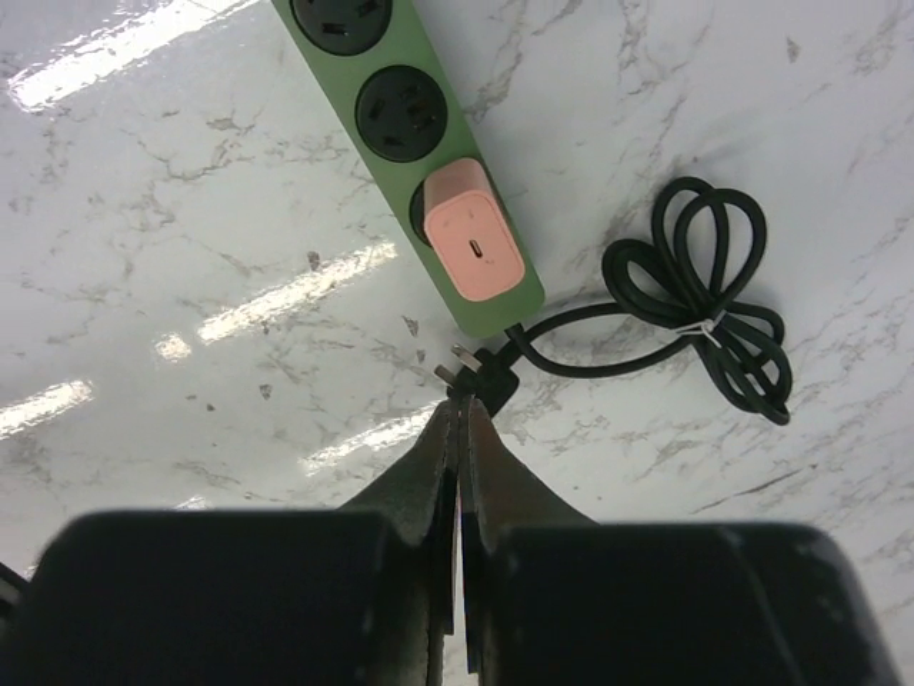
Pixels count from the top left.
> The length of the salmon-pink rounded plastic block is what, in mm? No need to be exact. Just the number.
56
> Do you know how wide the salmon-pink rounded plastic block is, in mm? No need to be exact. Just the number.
28
